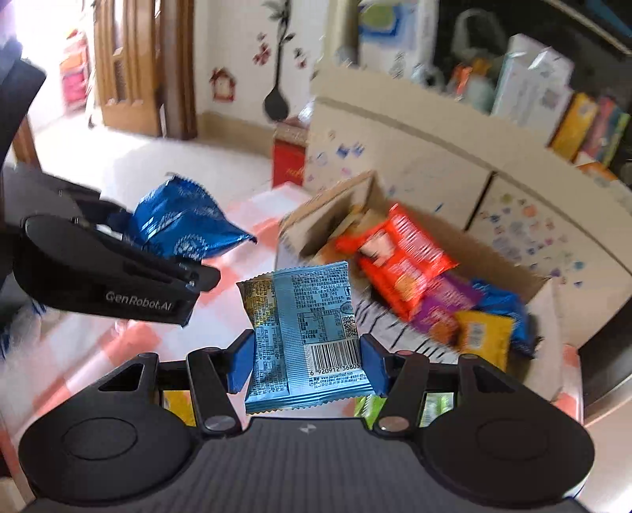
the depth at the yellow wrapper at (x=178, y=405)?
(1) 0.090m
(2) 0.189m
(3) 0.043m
(2) 0.189m

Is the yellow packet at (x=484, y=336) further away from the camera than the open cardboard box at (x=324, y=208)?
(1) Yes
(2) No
(2) No

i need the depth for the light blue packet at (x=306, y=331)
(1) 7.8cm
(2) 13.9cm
(2) 13.9cm

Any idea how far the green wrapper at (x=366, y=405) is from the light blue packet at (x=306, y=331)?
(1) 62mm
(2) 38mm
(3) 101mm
(3) 101mm

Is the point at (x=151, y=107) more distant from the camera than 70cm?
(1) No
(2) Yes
(2) Yes

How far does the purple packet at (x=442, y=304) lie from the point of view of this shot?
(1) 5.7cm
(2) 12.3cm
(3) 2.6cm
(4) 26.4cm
(4) 26.4cm

